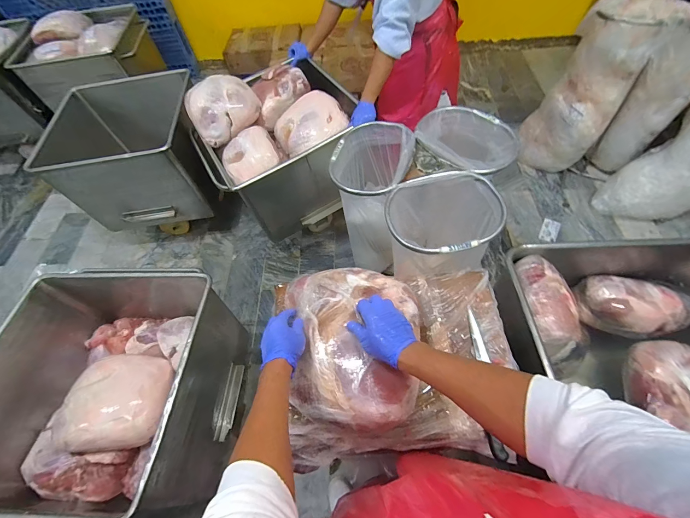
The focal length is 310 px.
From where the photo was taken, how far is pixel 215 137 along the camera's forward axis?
132.0cm

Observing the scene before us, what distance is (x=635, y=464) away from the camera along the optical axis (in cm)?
25.5

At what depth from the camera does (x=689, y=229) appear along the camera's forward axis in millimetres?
1609

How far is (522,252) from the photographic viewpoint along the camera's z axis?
958 millimetres

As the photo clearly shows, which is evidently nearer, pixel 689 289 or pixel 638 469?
pixel 638 469

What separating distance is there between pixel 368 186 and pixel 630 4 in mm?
1363

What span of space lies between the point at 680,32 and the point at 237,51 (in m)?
2.355

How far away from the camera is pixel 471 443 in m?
0.664

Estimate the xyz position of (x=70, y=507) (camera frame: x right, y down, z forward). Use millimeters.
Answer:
(-874, 789, 993)

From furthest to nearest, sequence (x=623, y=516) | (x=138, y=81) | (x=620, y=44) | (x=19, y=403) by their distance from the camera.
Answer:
(x=138, y=81), (x=620, y=44), (x=19, y=403), (x=623, y=516)

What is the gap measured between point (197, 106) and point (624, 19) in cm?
177.2

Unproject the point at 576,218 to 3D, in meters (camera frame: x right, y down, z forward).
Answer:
(1.290, -0.224, 1.737)

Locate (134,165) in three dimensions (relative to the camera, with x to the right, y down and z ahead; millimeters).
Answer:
(-951, -423, 1407)

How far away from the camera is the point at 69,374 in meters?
1.166

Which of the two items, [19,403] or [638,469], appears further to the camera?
[19,403]

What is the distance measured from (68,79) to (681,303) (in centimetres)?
291.6

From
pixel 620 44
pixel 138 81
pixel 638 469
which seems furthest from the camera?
pixel 138 81

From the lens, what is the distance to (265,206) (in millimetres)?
1714

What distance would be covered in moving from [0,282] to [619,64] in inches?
129.60

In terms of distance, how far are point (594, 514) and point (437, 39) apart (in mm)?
1582

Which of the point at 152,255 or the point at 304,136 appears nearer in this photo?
the point at 304,136

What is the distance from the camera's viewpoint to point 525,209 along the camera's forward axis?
5.884ft

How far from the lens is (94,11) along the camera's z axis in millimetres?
1947
